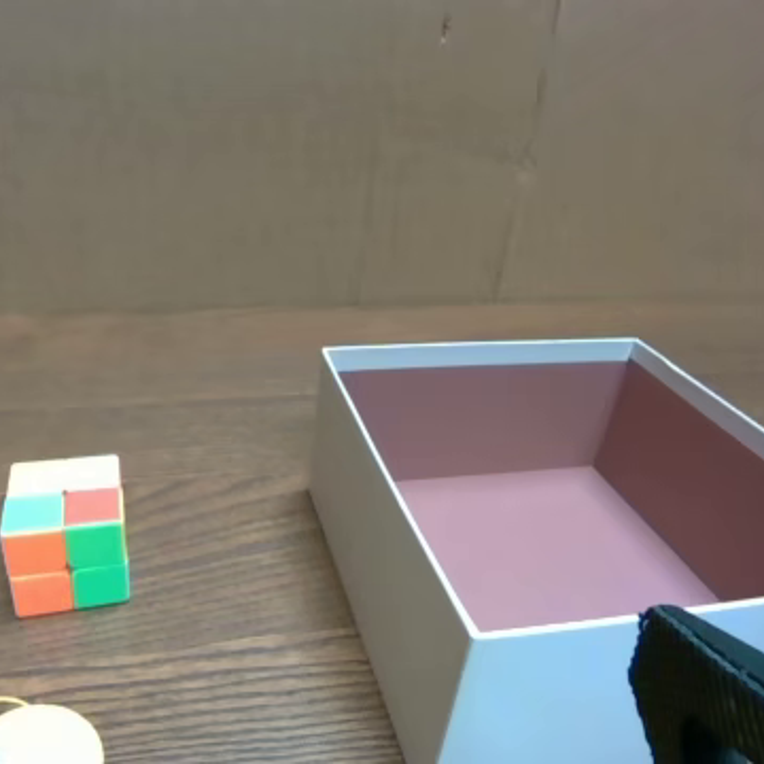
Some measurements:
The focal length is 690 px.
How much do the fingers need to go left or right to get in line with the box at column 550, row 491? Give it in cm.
Close to 15.0 centimeters right.
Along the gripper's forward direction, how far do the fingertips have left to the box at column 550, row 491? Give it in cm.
27.4 centimeters.
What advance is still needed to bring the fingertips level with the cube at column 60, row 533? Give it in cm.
Roughly 15.7 centimeters.
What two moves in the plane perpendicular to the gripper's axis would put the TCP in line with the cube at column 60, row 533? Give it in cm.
It's 10.0 centimeters left and 10.8 centimeters down in the gripper's frame.
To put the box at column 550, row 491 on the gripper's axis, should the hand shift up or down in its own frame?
For pointing at the box at column 550, row 491, the required vertical shift in the gripper's frame is down.
